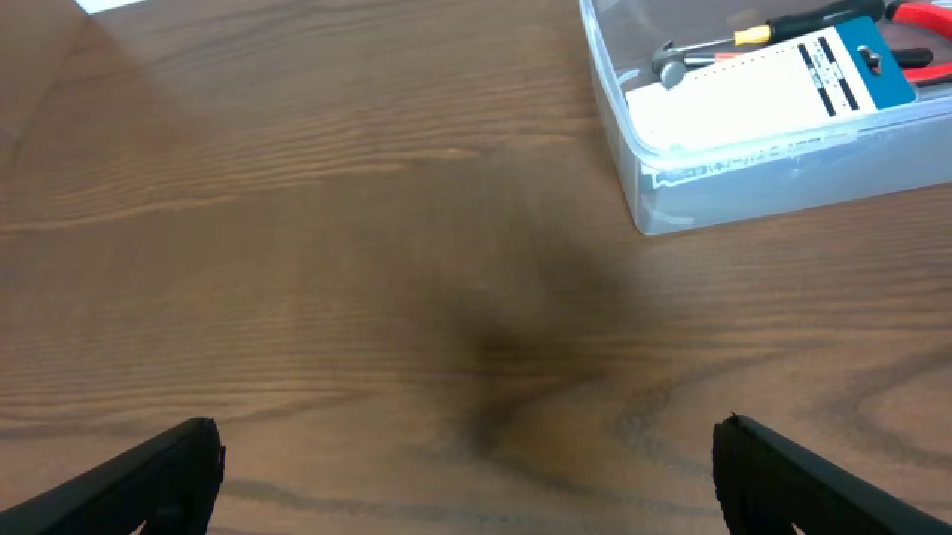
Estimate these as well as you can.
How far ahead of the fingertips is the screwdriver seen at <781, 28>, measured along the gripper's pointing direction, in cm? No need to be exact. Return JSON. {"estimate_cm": 33}
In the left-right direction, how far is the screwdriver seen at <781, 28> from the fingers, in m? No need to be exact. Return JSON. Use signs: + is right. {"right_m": 0.23}
